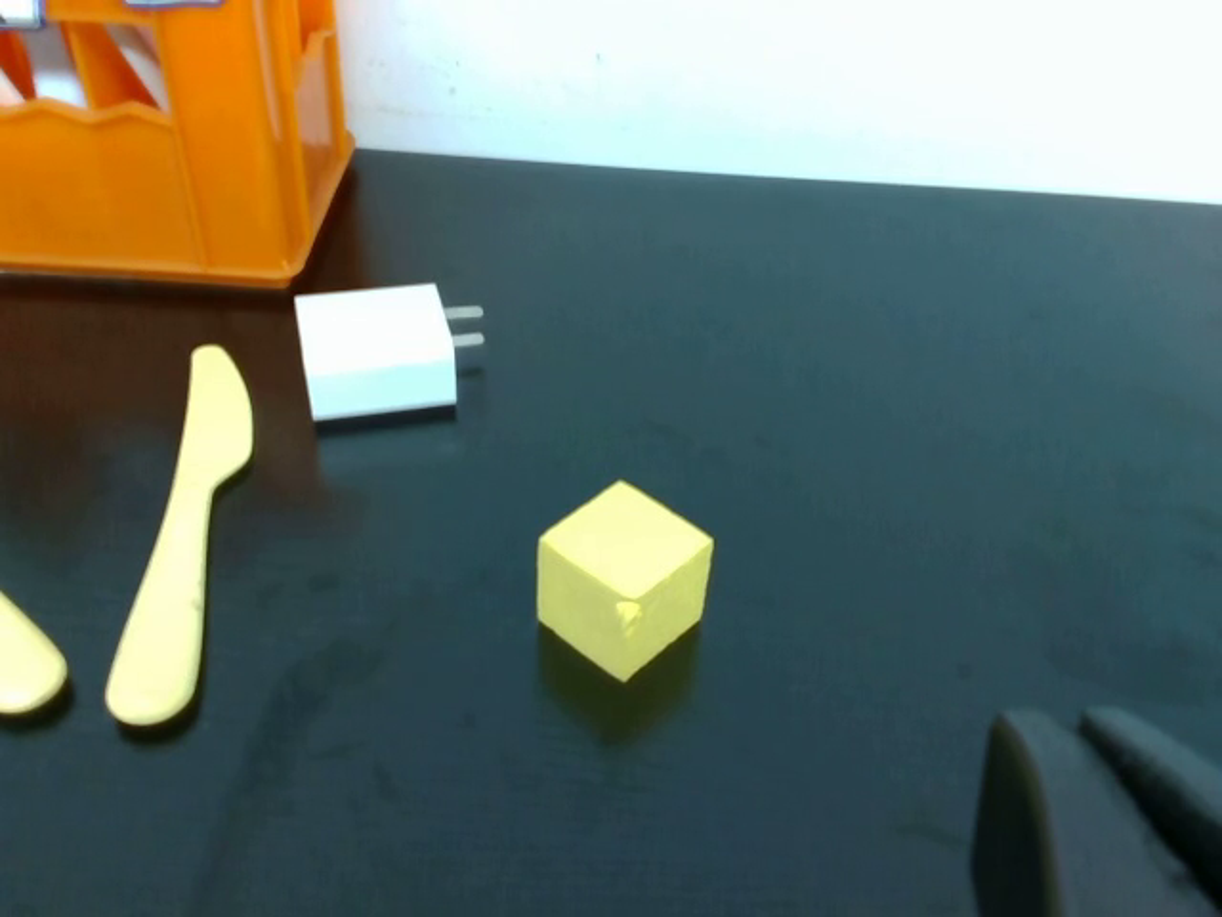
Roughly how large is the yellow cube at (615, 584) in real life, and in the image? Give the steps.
True size ≈ 4.8 cm
Edge pixels: (572, 644), (669, 511)
Size in the image = √((669 - 572)² + (644 - 511)²) = 165 px
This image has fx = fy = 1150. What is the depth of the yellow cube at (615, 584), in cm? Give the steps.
Depth = focal length × true size / size in the image = 1150 × 4.8 / 165 = 33.5 cm
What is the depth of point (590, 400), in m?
0.435
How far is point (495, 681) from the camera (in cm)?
33.2
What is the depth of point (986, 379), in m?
0.460
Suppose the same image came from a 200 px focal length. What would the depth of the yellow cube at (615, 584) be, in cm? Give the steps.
Depth = focal length × true size / size in the image = 200 × 4.8 / 165 = 5.8 cm
